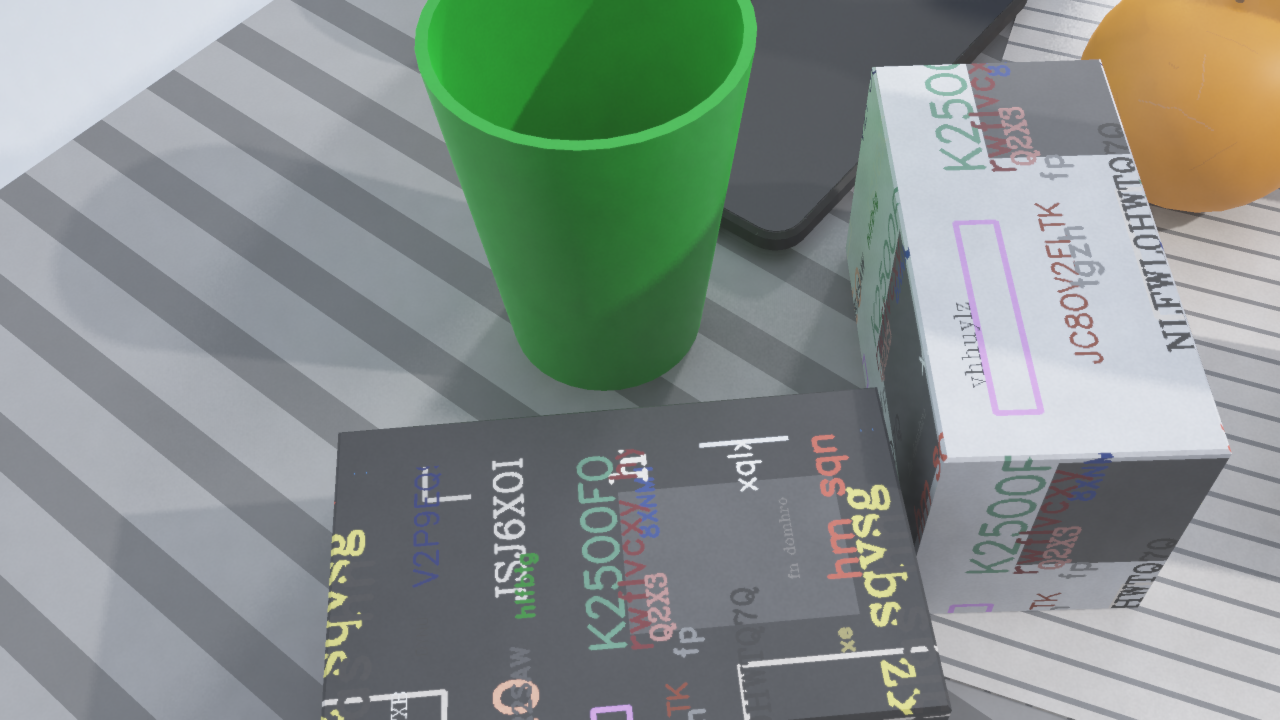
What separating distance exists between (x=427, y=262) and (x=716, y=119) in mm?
143

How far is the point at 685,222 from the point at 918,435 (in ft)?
0.251

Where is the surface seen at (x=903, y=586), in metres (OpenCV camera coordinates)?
(0.055, 0.047, 0.280)

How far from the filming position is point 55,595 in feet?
1.157

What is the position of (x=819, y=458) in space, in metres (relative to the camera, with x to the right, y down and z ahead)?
(0.040, 0.022, 0.299)

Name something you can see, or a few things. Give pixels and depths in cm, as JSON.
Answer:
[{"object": "cup", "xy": [599, 207], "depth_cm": 31.1}]

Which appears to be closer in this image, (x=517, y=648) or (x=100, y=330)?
(x=517, y=648)

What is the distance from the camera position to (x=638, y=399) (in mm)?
385

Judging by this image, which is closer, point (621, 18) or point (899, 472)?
point (899, 472)

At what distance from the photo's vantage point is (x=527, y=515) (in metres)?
0.292

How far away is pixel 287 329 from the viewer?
40.3cm

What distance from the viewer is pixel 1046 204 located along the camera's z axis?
324mm

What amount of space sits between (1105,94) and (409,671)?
0.739ft

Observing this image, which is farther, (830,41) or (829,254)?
(830,41)

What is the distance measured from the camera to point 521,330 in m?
0.378

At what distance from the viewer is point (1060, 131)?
13.32 inches

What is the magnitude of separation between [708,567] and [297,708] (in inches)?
4.67

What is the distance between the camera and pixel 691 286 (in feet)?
1.182
